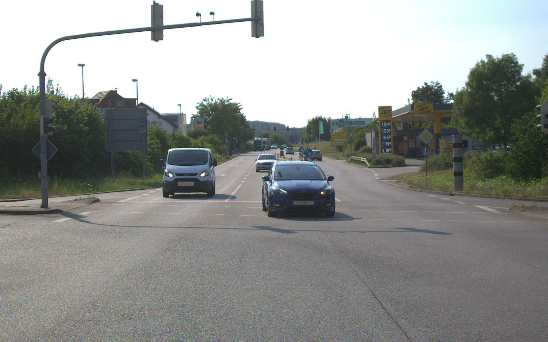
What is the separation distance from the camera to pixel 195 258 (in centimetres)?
1530

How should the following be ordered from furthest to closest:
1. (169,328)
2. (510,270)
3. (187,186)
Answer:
(187,186) > (510,270) > (169,328)

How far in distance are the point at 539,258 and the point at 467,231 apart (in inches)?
215

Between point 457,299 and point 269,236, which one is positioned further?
point 269,236

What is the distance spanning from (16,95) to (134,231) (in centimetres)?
3669

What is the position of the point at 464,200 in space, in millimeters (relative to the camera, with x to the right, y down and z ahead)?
(6719, 1157, 34094)

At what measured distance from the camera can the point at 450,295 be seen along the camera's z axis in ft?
36.8

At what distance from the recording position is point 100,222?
77.8ft

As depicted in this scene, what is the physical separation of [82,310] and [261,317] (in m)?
1.86

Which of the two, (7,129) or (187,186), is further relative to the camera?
(7,129)

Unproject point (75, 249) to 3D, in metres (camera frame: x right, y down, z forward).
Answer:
(-3.34, 1.39, 16.63)

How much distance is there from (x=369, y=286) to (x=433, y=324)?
2.83 m

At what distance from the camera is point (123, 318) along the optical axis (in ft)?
31.2

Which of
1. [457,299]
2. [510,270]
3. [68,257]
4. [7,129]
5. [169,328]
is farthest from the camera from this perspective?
[7,129]

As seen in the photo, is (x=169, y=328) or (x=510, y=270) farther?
(x=510, y=270)

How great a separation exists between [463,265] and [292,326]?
5905 millimetres

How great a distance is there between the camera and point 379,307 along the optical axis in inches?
406

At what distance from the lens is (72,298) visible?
10.9 meters

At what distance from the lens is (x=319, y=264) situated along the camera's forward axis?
14.5 m

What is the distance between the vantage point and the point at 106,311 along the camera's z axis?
9854mm

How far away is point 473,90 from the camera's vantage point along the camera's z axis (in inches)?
2743

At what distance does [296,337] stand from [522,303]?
3.23 m

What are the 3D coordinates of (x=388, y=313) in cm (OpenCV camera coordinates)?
(117, 146, 982)
